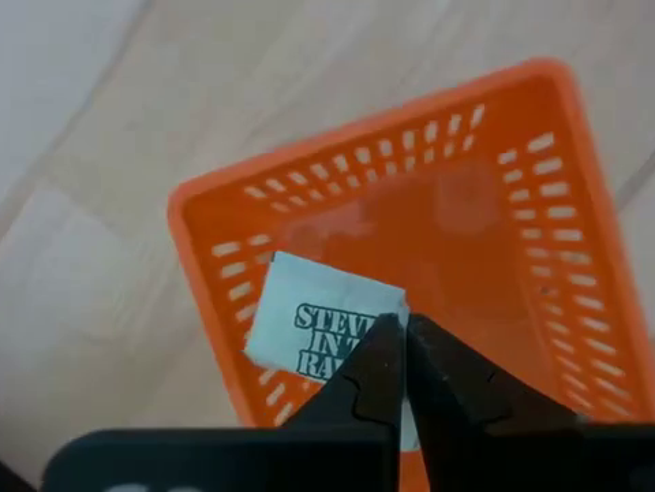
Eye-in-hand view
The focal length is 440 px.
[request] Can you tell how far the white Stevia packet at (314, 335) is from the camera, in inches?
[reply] 4.3 in.
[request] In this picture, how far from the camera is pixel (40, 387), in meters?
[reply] 0.201 m.
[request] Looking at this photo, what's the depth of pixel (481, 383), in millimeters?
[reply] 68 mm.
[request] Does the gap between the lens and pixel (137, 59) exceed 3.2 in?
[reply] Yes.
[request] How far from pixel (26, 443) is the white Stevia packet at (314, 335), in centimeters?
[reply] 17.5 cm.
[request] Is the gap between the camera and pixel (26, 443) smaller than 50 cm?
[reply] Yes.
